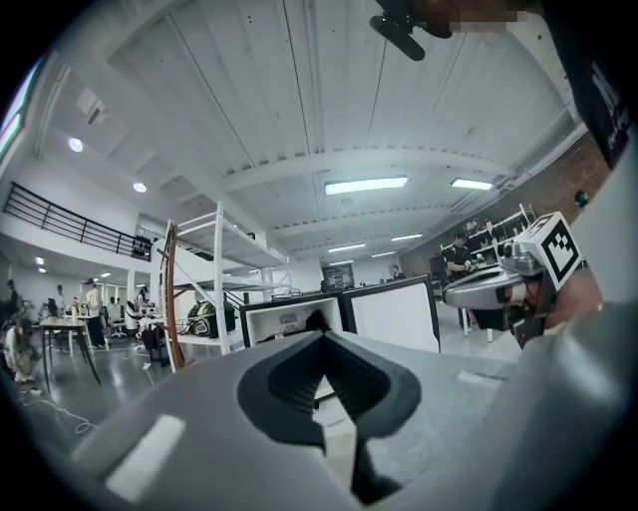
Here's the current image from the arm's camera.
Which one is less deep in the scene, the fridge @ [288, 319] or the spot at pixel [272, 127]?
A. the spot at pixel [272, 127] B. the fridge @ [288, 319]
B.

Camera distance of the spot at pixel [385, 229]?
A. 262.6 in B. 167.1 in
B.

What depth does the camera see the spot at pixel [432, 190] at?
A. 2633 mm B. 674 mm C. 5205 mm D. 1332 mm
A.

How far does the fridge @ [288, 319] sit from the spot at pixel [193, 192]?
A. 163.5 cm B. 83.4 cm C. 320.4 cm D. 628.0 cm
C.

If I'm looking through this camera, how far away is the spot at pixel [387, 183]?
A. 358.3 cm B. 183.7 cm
B.

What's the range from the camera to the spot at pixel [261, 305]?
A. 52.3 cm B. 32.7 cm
A.

